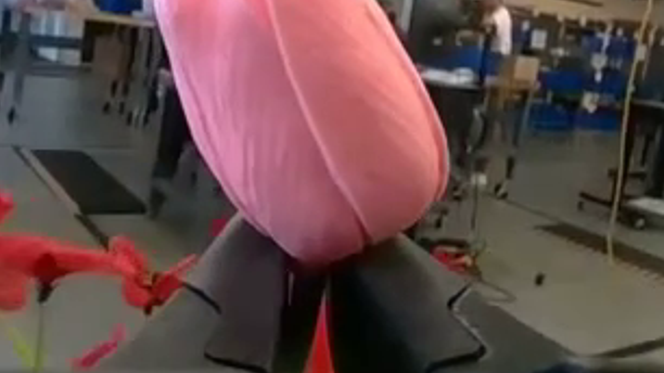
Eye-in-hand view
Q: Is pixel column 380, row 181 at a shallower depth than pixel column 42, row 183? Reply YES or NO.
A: YES
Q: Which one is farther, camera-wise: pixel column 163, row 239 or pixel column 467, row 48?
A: I think pixel column 467, row 48.
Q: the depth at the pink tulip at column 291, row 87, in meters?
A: About 0.08 meters from the camera.
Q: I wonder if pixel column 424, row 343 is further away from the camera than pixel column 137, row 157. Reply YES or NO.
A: NO
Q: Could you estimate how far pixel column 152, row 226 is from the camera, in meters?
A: About 3.84 meters from the camera.
